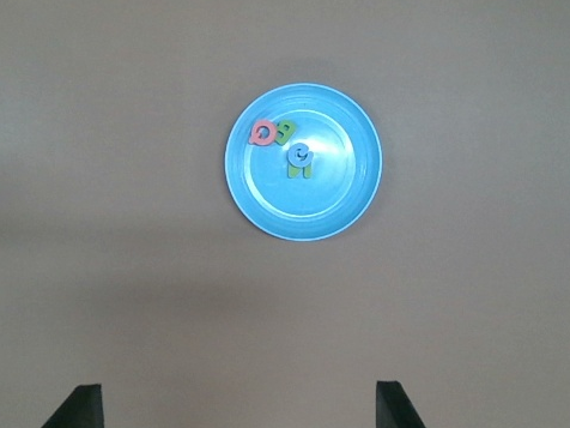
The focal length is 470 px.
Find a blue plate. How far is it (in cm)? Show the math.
Location: (304, 202)
Opposite edges: (224, 161), (381, 161)
Span in the image = 381 - 224 = 157 px
Actual span: about 19.8 cm
Distance from the camera = focal length * actual span / span in the image = 470 * 19.8 / 157 = 59.3 cm
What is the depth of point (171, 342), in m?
0.64
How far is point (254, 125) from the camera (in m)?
0.59
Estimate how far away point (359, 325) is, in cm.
62.6
